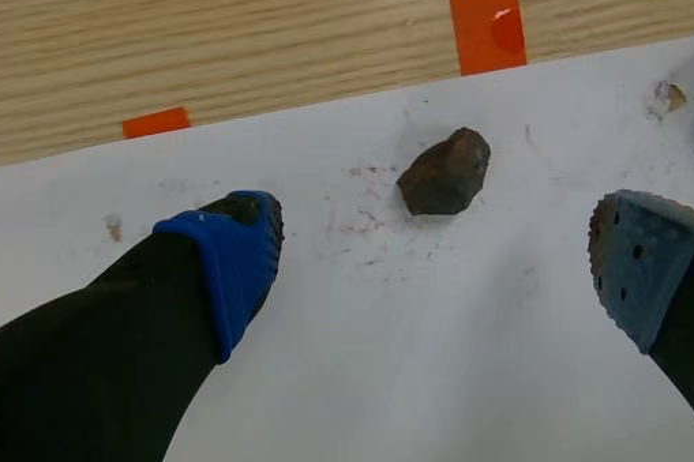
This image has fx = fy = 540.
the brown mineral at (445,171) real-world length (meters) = 0.029
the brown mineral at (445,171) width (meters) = 0.020
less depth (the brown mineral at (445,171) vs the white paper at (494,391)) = brown mineral
